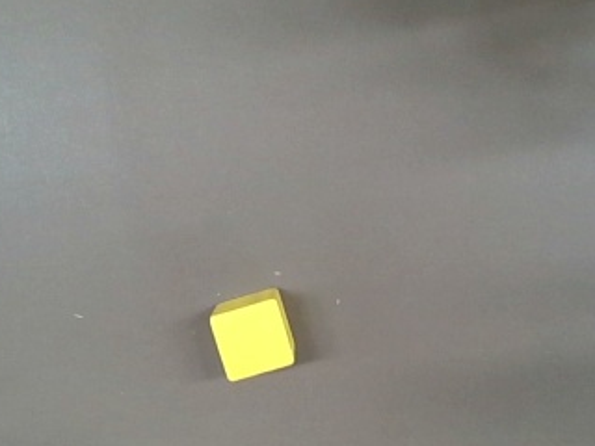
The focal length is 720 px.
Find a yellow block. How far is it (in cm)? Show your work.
Position in the image: (251, 327)
Endpoints: (242, 298), (263, 372)
Size in the image = √((263 - 242)² + (372 - 298)²) = 77 px
Real size ≈ 5.3 cm
Depth = focal length · real size / size in the image = 720 · 5.3 / 77 = 49.6 cm
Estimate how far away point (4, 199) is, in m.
0.543
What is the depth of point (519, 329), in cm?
54.2
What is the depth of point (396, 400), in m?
0.552
